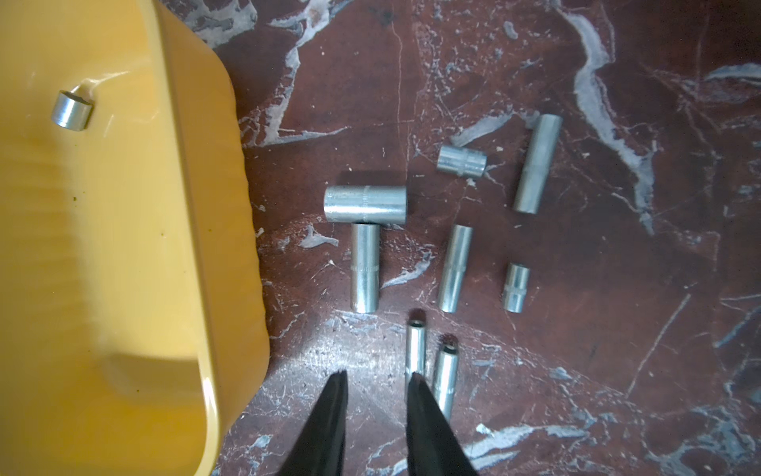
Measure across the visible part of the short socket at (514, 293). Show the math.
Real size ≈ 2.4 cm
Opposite edges: (510, 311), (521, 265)
Size in the image = sqrt((521 - 510)^2 + (311 - 265)^2) = 47 px
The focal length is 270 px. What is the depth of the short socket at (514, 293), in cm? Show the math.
Distance from the camera = focal length * real size / size in the image = 270 * 2.4 / 47 = 13.8 cm
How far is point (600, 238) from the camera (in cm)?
14.5
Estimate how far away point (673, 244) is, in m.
0.139
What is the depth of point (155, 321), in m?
0.194
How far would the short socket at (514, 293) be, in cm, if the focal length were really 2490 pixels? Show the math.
Distance from the camera = focal length * real size / size in the image = 2490 * 2.4 / 47 = 127.1 cm
